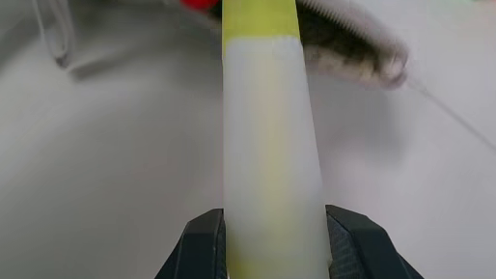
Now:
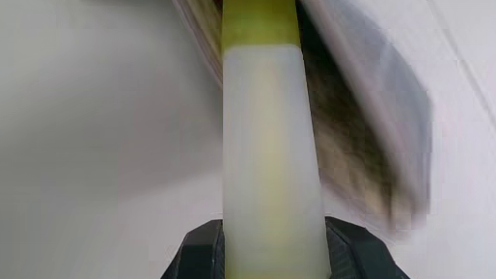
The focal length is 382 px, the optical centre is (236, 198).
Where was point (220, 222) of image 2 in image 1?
on the gripper
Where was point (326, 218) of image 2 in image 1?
on the gripper
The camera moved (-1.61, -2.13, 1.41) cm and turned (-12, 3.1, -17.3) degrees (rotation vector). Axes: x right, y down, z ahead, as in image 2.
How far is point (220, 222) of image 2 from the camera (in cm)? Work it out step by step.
Same point in image 1: it moves with the camera, so can't triangulate
Depth ~ 9.1 cm
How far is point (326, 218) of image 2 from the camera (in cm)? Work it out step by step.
Same point in image 1: it moves with the camera, so can't triangulate
Depth ~ 9.2 cm
